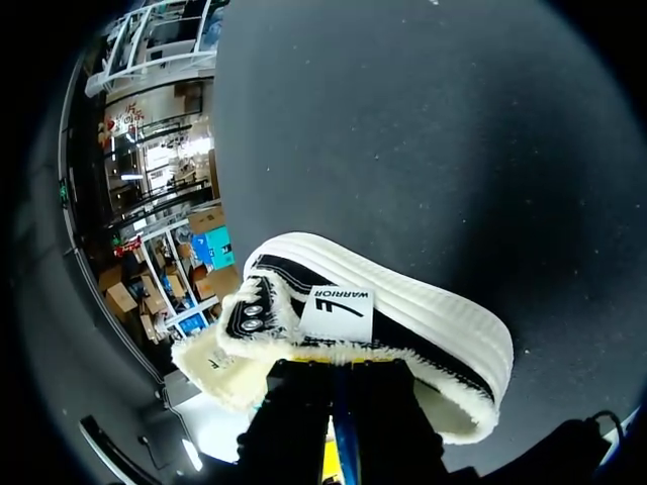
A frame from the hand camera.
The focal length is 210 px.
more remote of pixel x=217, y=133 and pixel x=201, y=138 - Pixel x=201, y=138.
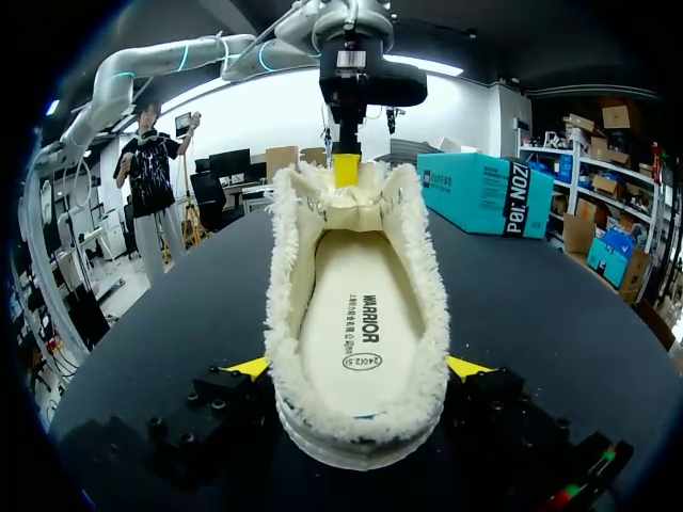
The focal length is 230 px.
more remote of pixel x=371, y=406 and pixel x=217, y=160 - Pixel x=217, y=160.
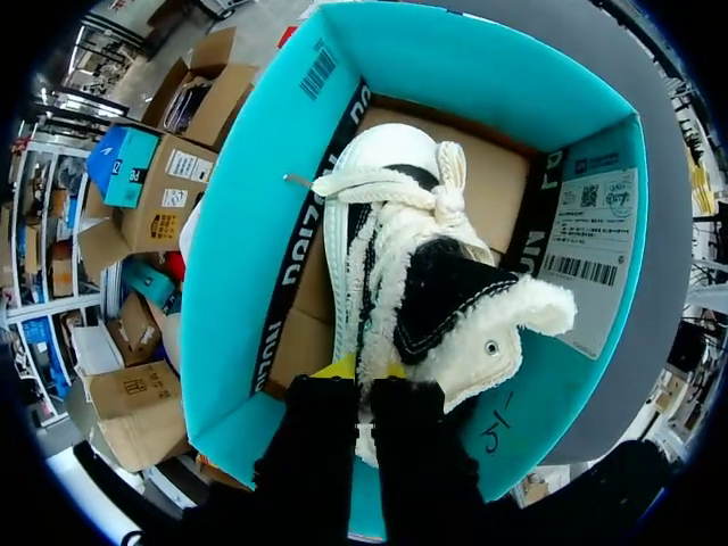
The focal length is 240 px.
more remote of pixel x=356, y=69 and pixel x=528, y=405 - Pixel x=356, y=69.
